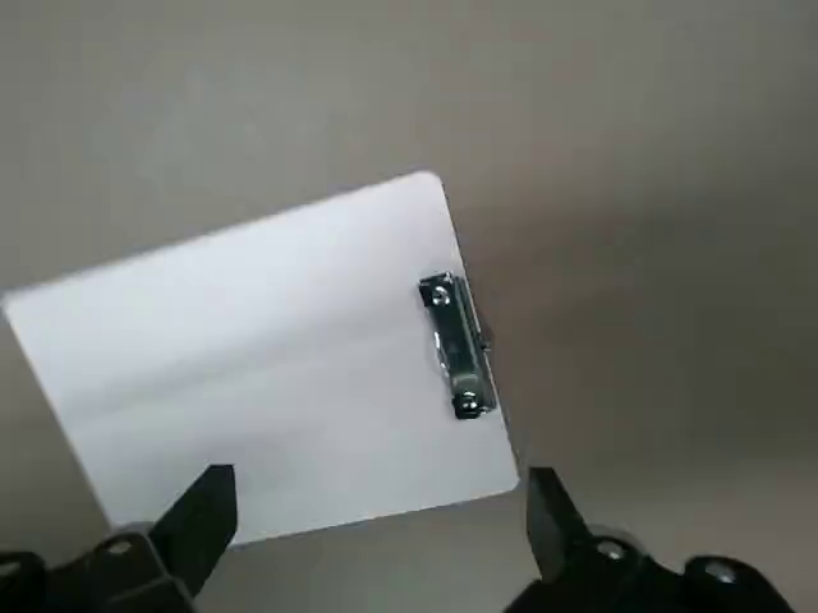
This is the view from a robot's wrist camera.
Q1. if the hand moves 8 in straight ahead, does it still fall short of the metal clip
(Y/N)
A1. N

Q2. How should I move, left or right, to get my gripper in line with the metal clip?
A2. right

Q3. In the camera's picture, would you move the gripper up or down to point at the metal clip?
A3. up

